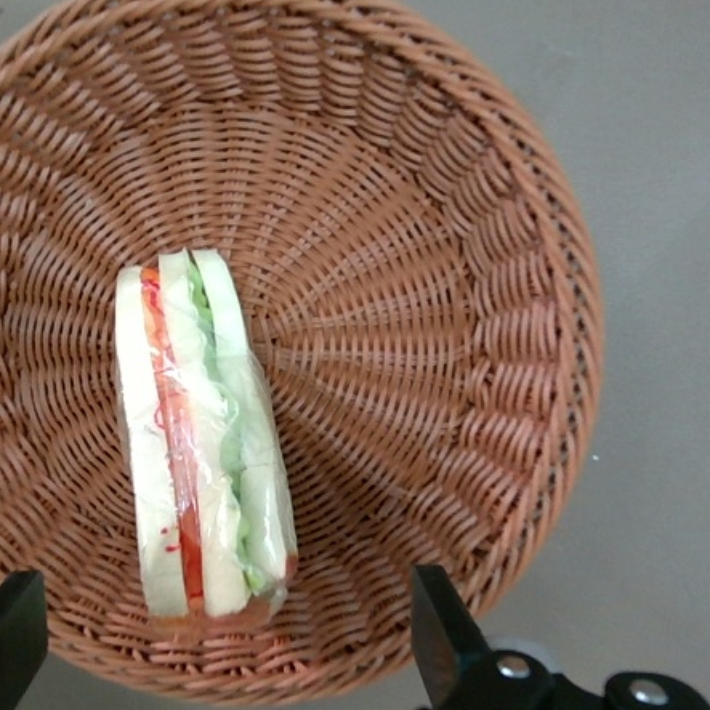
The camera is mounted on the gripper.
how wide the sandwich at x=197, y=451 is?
Roughly 51 millimeters.
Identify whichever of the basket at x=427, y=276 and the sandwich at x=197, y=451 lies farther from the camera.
The basket.
